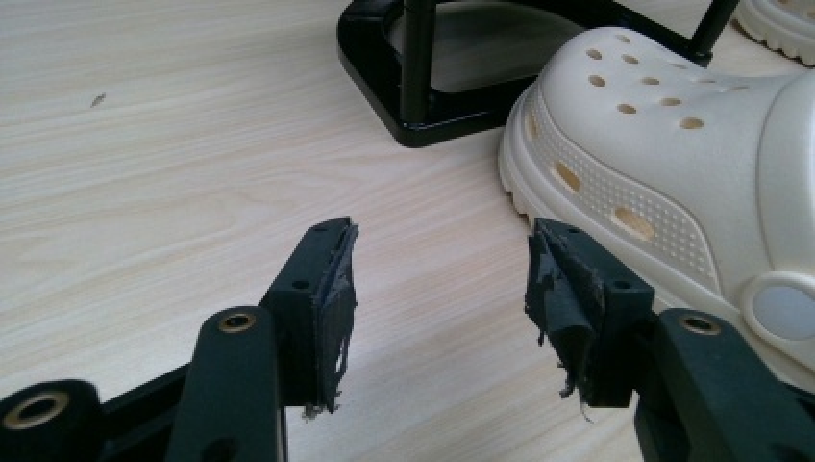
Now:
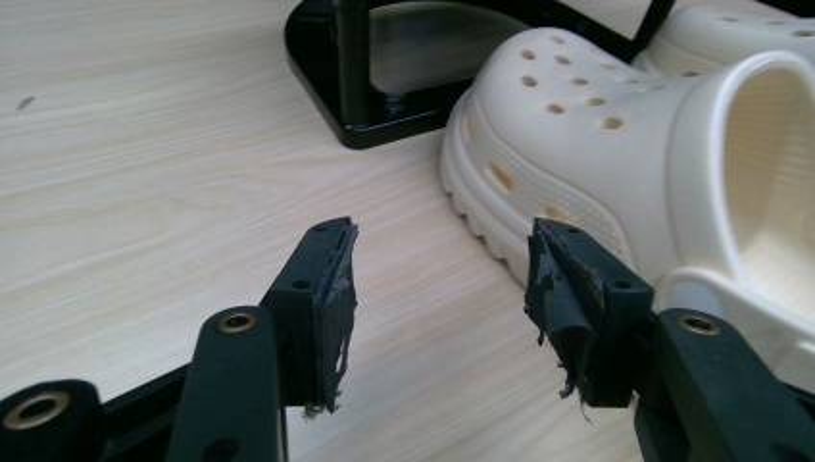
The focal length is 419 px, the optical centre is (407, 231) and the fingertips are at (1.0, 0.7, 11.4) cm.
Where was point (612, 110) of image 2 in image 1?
[689, 111]
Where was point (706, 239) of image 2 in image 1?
[801, 243]
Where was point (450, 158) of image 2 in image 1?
[511, 157]
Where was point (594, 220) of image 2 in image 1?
[672, 222]
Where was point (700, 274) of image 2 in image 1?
[795, 278]
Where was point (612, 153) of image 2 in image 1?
[692, 153]
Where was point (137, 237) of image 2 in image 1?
[207, 229]
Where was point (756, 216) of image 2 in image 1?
out of view
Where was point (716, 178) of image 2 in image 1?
[813, 180]
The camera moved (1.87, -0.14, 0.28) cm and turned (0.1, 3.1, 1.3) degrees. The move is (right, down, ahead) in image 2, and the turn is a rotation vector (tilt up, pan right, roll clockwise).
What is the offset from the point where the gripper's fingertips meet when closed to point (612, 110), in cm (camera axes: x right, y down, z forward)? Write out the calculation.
Match in image 1: (689, 111)
Lens distortion: small
With the camera's turn undone = (689, 111) rotated by (-0.1, -3.1, -1.3) degrees = (654, 110)
Parallax in x = 654 - 612 = 42 px
Pixels from centre = 654 - 407 = 247 px
Depth = (focal length × move right - pixels from centre × move ahead) / parallax = (419 × 1.87 - 247 × 0.28) / 42 = (783.53 - 69.16) / 42 = 714.37 / 42 = 17.0 cm
Right of the camera = (x - centre x) × depth / focal length = (612 - 407) × 17.0 / 419 = 8.3 cm
Down from the camera = (y - centre y) × depth / focal length = (110 - 231) × 17.0 / 419 = -4.9 cm
Offset = (right, down, depth) - fingertips = (8.3, -4.9, 17.0) - (1.0, 0.7, 11.4) = (7.3, -5.6, 5.6) cm
If I closed now, would that point be between the fingertips? no
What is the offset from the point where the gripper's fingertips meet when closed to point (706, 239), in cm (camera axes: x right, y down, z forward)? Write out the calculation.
Match in image 1: (801, 243)
Lens distortion: small
With the camera's turn undone = (801, 243) rotated by (-0.1, -3.1, -1.3) degrees = (760, 235)
Parallax in x = 760 - 706 = 54 px
Pixels from centre = 760 - 407 = 353 px
Depth = (focal length × move right - pixels from centre × move ahead) / parallax = (419 × 1.87 - 353 × 0.28) / 54 = (783.53 - 98.84) / 54 = 684.69 / 54 = 12.7 cm
Right of the camera = (x - centre x) × depth / focal length = (706 - 407) × 12.7 / 419 = 9.1 cm
Down from the camera = (y - centre y) × depth / focal length = (239 - 231) × 12.7 / 419 = 0.2 cm
Offset = (right, down, depth) - fingertips = (9.1, 0.2, 12.7) - (1.0, 0.7, 11.4) = (8.1, -0.5, 1.3) cm
If I closed now, would that point be between the fingertips? no
